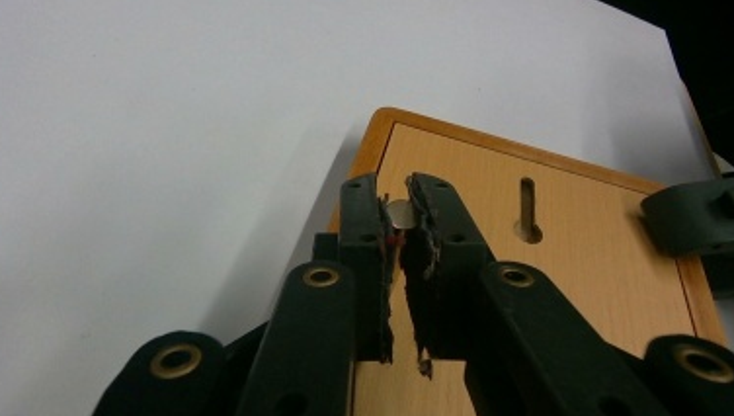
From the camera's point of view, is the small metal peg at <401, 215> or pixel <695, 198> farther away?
Pixel <695, 198>
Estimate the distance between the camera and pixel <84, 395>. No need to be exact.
~104 mm
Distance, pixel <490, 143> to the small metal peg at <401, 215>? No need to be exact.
~91 mm
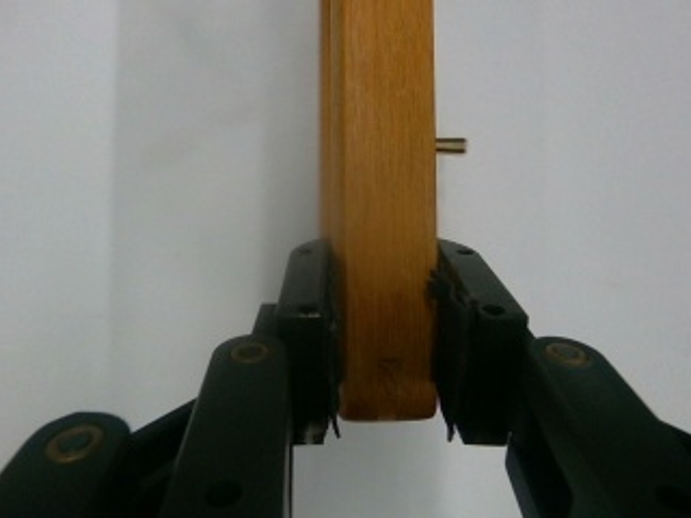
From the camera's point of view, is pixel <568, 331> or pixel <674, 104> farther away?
Pixel <674, 104>
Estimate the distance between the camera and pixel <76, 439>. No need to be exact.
~55 mm
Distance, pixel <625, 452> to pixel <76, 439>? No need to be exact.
~63 mm
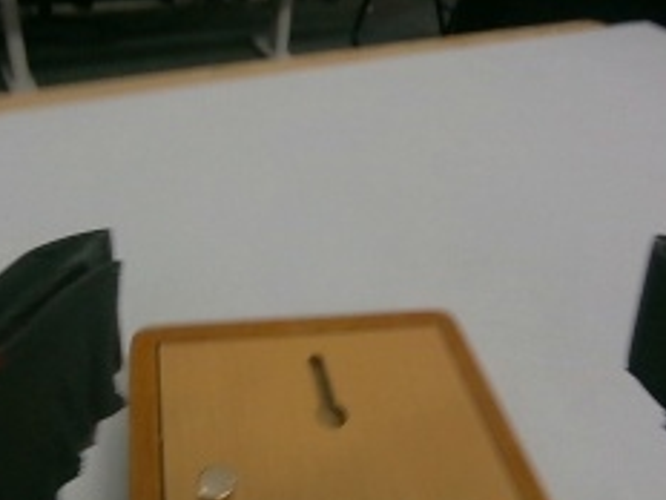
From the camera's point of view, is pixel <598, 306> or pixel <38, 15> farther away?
Pixel <38, 15>
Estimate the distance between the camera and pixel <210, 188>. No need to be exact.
~320 mm
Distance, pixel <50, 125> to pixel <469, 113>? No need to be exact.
~269 mm
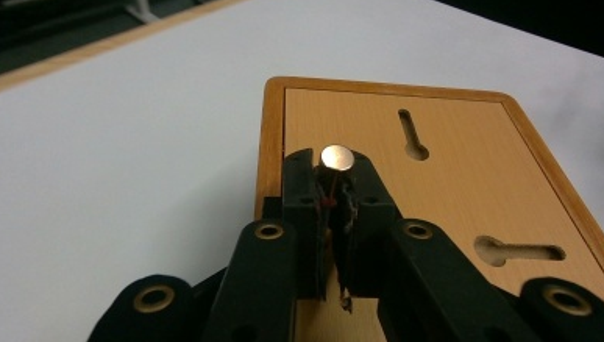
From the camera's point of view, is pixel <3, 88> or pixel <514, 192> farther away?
Pixel <3, 88>
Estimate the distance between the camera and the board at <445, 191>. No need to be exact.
~107 mm
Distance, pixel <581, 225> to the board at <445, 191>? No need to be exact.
~39 mm
